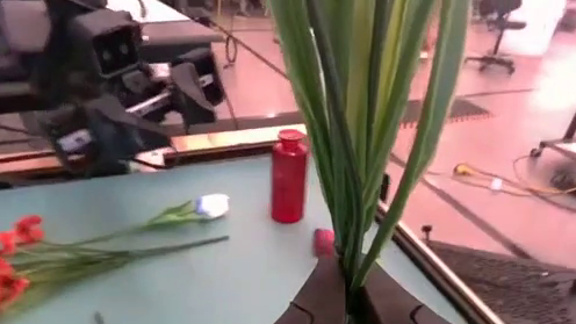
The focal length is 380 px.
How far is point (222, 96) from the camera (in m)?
0.434
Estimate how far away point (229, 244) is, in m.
0.527
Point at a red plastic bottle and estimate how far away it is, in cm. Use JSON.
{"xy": [289, 177], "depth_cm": 53.3}
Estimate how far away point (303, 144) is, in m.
0.528
